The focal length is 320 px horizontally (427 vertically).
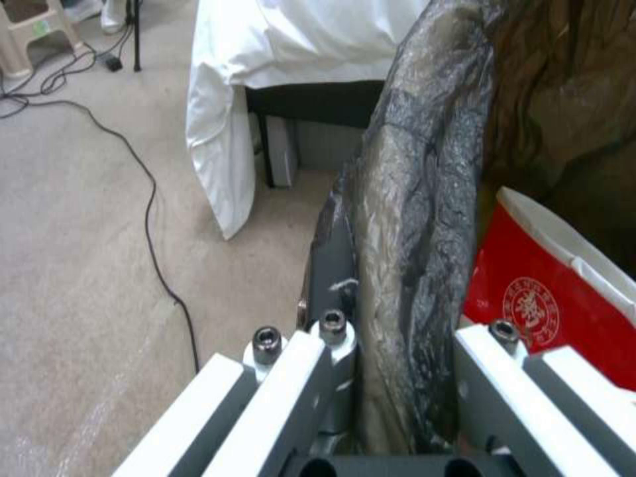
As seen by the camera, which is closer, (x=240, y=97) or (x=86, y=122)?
(x=240, y=97)

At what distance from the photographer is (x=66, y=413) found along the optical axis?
0.553 meters

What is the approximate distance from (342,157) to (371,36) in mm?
337

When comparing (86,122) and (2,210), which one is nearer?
(2,210)

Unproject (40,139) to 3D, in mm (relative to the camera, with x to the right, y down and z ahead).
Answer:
(-956, -261, 1087)

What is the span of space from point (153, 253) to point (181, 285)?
124 mm

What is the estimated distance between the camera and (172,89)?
1.277 metres

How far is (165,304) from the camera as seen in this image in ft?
2.222

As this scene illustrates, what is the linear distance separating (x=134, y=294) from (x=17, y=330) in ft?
0.740

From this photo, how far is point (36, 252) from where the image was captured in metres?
0.781

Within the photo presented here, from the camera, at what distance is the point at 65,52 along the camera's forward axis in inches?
60.83

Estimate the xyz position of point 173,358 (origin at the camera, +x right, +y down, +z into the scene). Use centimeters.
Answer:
(-27.7, 16.6, 60.7)

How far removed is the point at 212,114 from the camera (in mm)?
632

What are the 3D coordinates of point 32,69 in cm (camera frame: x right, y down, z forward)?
(-127.5, -57.3, 141.6)

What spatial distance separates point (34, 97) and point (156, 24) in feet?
2.377

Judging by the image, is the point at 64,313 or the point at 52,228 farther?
the point at 52,228

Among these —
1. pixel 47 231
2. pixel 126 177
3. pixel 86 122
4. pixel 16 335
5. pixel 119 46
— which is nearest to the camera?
pixel 16 335

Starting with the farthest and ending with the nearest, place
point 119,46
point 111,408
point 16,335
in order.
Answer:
1. point 119,46
2. point 16,335
3. point 111,408

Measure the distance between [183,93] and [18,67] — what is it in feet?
2.585

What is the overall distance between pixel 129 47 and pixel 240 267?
134.5 cm

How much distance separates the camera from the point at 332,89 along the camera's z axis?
663mm

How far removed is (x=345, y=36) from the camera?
0.561m

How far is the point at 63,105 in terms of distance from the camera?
123.4cm
